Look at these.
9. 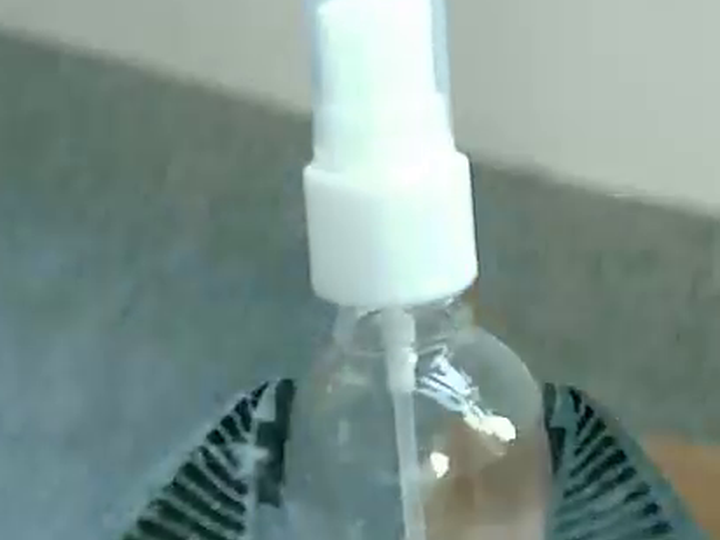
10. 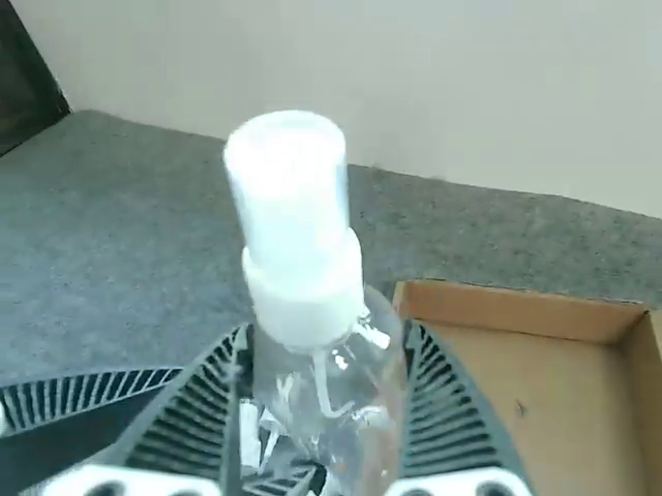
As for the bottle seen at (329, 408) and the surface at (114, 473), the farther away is the bottle seen at (329, 408).
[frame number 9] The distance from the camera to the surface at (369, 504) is 111 millimetres.
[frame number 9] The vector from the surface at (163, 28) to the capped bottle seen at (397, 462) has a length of 396 millimetres.
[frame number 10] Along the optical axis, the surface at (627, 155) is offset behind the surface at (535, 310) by 54 millimetres.
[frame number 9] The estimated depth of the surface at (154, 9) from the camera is 446 millimetres.
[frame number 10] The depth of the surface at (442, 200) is 432 millimetres.
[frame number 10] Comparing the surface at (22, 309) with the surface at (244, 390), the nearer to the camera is the surface at (244, 390).
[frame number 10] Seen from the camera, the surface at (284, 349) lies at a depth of 113 millimetres.
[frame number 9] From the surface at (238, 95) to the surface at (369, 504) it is 375 millimetres.
